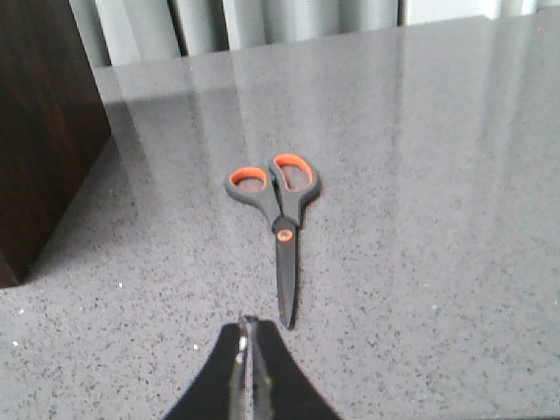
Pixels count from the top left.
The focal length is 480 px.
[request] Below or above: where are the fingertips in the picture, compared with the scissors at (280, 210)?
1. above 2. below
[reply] 2
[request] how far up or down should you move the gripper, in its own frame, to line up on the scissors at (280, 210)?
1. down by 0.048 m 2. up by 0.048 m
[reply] 1
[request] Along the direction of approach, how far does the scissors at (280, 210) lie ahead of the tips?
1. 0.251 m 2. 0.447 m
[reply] 1
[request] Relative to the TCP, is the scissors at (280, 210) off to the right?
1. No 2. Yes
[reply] 2
